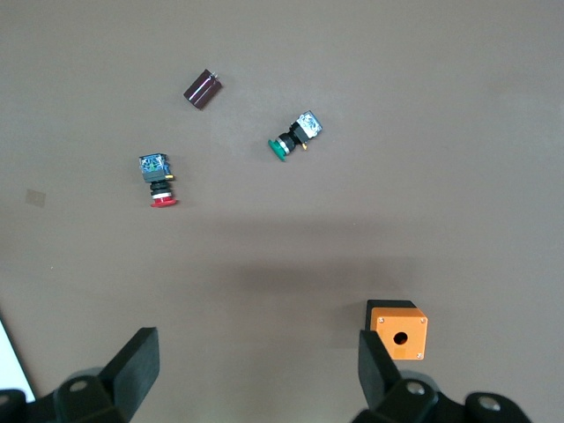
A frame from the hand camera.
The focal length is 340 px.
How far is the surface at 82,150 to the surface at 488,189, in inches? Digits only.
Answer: 25.4
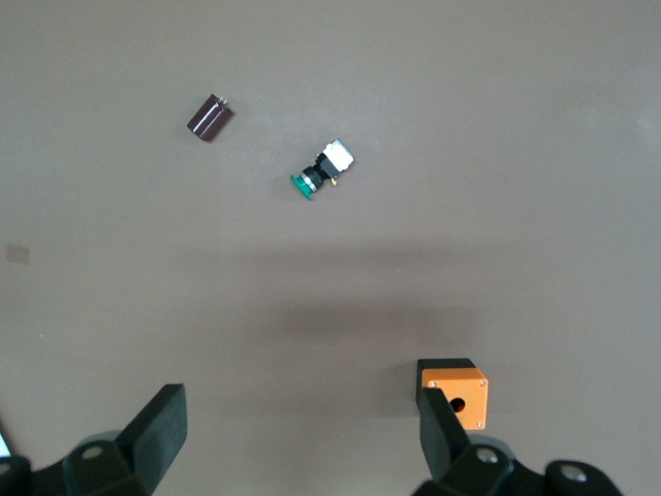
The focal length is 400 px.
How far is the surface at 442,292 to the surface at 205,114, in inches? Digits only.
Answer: 15.1
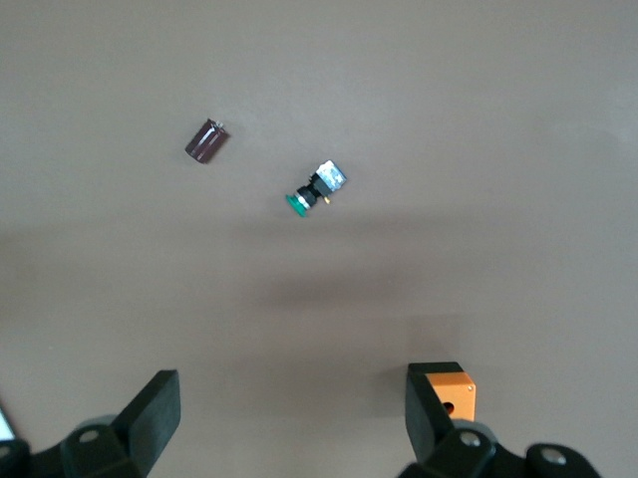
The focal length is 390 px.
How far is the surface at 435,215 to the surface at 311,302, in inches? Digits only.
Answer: 8.3
